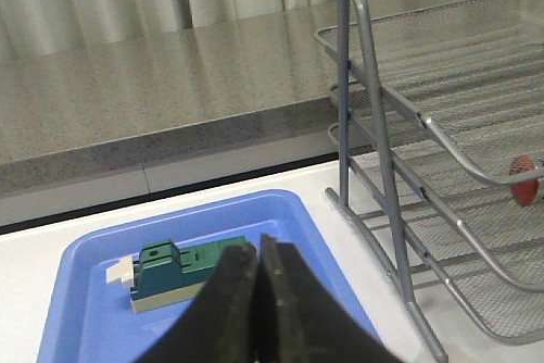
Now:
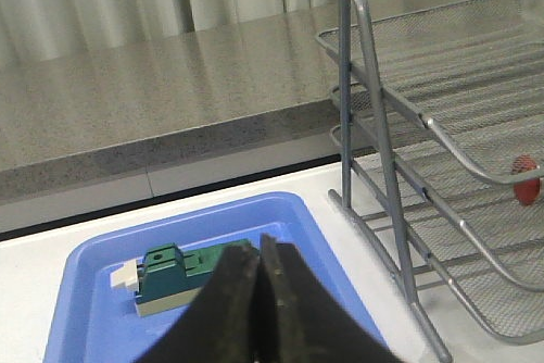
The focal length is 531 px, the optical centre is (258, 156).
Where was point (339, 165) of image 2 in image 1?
[336, 164]
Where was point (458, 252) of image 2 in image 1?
[455, 252]
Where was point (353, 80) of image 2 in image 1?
[351, 79]
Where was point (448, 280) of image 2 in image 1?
[445, 280]
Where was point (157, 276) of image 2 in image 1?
[153, 272]
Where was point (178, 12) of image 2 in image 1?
[177, 8]
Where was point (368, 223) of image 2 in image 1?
[365, 222]
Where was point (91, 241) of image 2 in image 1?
[87, 237]
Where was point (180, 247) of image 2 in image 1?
[177, 243]
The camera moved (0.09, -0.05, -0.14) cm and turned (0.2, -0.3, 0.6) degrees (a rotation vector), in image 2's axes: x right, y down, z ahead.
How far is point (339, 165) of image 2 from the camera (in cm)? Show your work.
Same point in image 1: (336, 164)
Lens distortion: small
Corrected for the turn = (336, 164) rotated by (-0.2, 0.3, -0.6) degrees = (339, 165)
Disparity in x = 339 − 339 = 0 px, too small to triangulate
Depth ≈ 72.7 cm
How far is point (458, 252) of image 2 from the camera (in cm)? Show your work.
Same point in image 1: (455, 252)
Lens distortion: small
Corrected for the turn = (455, 252) rotated by (-0.2, 0.3, -0.6) degrees = (459, 252)
Disparity in x = 459 − 458 = 1 px, too small to triangulate
Depth ≈ 50.4 cm
